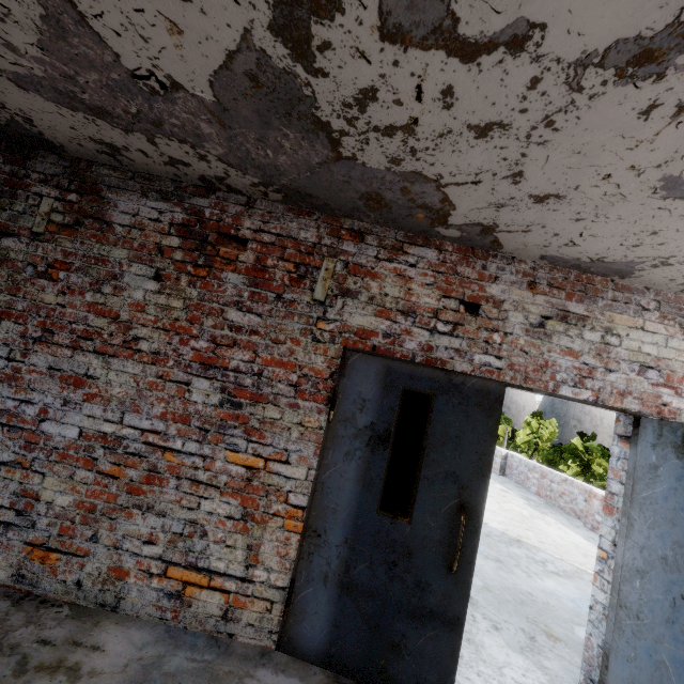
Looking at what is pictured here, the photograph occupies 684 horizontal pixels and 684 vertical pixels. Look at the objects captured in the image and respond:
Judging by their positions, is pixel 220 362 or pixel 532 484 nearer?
pixel 220 362

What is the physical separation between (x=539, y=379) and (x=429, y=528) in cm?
138

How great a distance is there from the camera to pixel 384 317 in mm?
2664

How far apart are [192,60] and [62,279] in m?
2.00

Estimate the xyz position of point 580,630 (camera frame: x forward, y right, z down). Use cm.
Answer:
(350, 244, 294)

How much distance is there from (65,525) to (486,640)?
3554 mm

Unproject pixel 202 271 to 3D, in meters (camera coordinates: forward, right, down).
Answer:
(2.67, -1.09, -0.55)

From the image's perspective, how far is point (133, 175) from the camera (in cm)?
274

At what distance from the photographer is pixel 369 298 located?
2.68 meters

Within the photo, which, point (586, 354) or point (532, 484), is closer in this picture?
point (586, 354)

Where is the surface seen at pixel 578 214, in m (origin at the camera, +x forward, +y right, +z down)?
(2.02, 1.40, -0.76)

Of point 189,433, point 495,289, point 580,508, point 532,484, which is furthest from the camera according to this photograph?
point 532,484

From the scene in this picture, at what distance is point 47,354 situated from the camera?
8.46ft

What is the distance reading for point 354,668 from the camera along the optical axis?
231 cm

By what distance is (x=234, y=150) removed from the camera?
2166 mm

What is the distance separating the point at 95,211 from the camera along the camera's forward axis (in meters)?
2.70

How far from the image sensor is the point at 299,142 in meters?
1.95

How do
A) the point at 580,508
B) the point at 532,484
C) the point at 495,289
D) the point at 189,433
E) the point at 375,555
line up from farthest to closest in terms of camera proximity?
the point at 532,484 → the point at 580,508 → the point at 495,289 → the point at 189,433 → the point at 375,555

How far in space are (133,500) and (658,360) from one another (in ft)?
13.5

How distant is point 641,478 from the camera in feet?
8.18

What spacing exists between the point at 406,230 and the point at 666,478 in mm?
2505

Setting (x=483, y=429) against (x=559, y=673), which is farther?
(x=559, y=673)

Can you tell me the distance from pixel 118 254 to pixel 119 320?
1.69 ft
